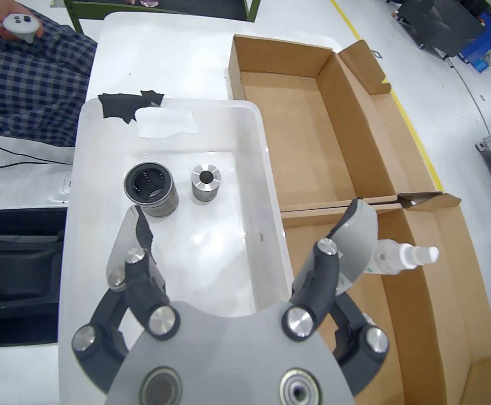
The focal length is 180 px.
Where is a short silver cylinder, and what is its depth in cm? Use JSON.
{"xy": [205, 176], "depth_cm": 24.4}
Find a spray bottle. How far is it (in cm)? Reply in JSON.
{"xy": [392, 257], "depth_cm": 18.1}
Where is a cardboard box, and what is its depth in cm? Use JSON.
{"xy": [340, 139], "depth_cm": 35.7}
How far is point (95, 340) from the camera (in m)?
0.064
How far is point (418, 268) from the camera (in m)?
0.236
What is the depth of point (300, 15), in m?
1.691
